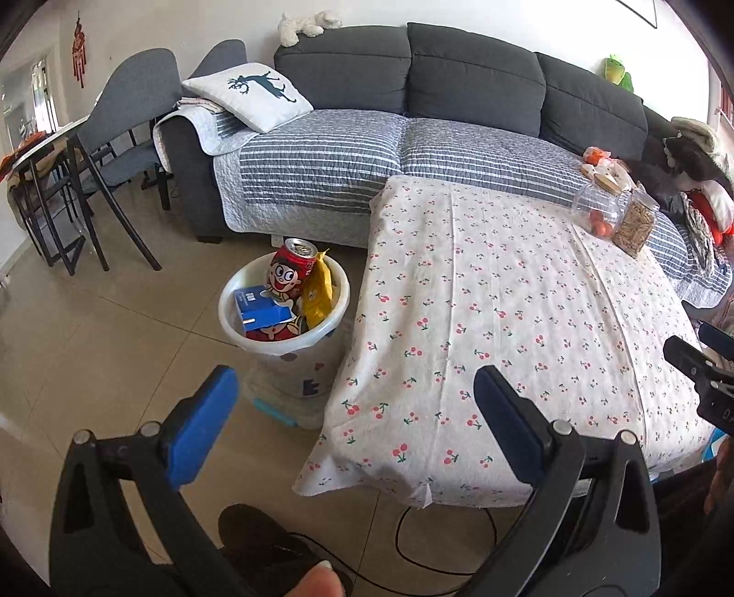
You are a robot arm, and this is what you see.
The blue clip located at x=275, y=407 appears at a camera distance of 0.441 metres.
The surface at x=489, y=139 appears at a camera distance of 0.752 metres.
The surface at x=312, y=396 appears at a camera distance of 0.457 metres.
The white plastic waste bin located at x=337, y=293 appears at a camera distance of 0.385 metres.
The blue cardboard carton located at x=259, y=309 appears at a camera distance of 0.344 metres.
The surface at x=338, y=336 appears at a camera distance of 0.377 metres.
